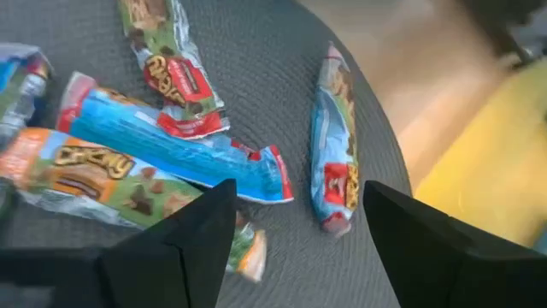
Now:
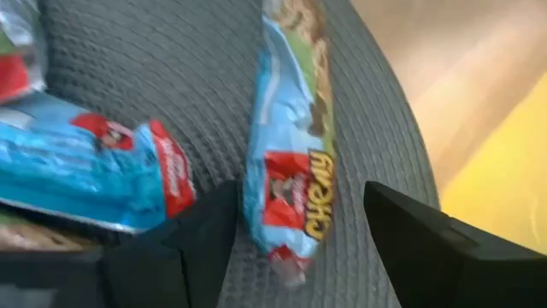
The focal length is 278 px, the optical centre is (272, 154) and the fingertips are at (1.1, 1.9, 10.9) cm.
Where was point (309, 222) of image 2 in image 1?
[348, 201]
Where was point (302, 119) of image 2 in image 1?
[344, 146]
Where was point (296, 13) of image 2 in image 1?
[339, 86]
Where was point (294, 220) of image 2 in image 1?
[340, 200]
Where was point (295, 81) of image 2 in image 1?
[340, 125]
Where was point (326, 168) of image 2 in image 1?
[355, 172]
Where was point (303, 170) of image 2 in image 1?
[344, 174]
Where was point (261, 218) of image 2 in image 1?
[324, 199]
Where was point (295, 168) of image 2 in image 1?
[340, 172]
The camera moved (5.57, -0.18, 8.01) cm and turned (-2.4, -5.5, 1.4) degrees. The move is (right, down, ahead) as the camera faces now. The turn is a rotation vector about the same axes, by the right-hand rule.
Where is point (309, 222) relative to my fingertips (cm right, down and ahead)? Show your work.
Match in image 1: (348, 201)
Lens distortion: small
Corrected for the turn = (348, 201) rotated by (2.4, 5.5, -1.4) degrees = (378, 188)
Shift in x = 378 − 309 = 69 px
Pixels from centre = 378 − 272 = 106 px
Depth = (focal length × move right − pixels from centre × move ahead) ÷ shift = (278 × 5.57 − 106 × 8.01) ÷ 69 = (1548.46 − 849.06) ÷ 69 = 699.4 ÷ 69 = 10.1 cm
Right of the camera = (x − centre x) × depth ÷ focal length = (309 − 272) × 10.1 ÷ 278 = 1.3 cm
Down from the camera = (y − centre y) × depth ÷ focal length = (222 − 154) × 10.1 ÷ 278 = 2.5 cm
Offset = (right, down, depth) − fingertips = (1.3, 2.5, 10.1) − (1.1, 1.9, 10.9) = (0.2, 0.6, -0.8) cm
Is that point where the fingertips would close? yes
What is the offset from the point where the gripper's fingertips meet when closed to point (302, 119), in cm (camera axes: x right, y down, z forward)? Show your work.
Match in image 1: (344, 146)
Lens distortion: small
Corrected for the turn = (344, 146) rotated by (2.4, 5.5, -1.4) degrees = (373, 132)
Shift in x = 373 − 302 = 71 px
Pixels from centre = 373 − 272 = 101 px
Depth = (focal length × move right − pixels from centre × move ahead) ÷ shift = (278 × 5.57 − 101 × 8.01) ÷ 71 = (1548.46 − 809.01) ÷ 71 = 739.45 ÷ 71 = 10.4 cm
Right of the camera = (x − centre x) × depth ÷ focal length = (302 − 272) × 10.4 ÷ 278 = 1.1 cm
Down from the camera = (y − centre y) × depth ÷ focal length = (119 − 154) × 10.4 ÷ 278 = -1.3 cm
Offset = (right, down, depth) − fingertips = (1.1, -1.3, 10.4) − (1.1, 1.9, 10.9) = (0.0, -3.2, -0.5) cm
Is that point where the fingertips would close? no
